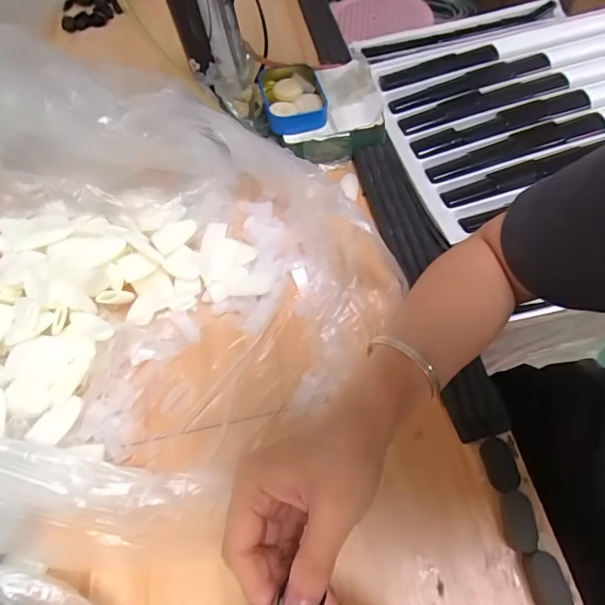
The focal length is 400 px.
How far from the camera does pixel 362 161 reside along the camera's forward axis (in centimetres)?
46.0

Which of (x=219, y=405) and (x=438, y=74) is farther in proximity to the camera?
(x=438, y=74)

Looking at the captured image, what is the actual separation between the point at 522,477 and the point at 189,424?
0.889ft

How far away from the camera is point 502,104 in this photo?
1.764 feet

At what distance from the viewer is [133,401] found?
1.205ft

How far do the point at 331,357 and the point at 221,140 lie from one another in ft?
0.822

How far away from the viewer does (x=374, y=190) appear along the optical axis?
1.459 ft

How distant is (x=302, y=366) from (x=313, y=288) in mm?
81

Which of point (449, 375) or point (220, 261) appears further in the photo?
point (220, 261)

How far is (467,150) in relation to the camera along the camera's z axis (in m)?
0.503

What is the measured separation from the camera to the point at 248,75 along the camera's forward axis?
45.3 cm

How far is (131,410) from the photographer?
1.198 feet

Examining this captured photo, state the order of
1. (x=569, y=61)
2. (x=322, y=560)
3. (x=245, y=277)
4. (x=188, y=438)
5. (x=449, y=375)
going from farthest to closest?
(x=569, y=61)
(x=245, y=277)
(x=188, y=438)
(x=449, y=375)
(x=322, y=560)

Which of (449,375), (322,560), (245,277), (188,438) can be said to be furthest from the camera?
(245,277)

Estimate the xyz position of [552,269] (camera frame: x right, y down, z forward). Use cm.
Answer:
(18.3, -2.5, 28.9)

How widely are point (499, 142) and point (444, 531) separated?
0.454m

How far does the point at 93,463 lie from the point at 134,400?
8.6 cm

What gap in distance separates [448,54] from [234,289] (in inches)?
19.48

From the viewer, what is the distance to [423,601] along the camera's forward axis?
278mm

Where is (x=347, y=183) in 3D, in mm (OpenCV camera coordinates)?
(54, -140, 472)

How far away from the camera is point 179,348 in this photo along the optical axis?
1.269ft

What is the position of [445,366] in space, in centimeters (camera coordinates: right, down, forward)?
(11.5, 5.1, 32.1)
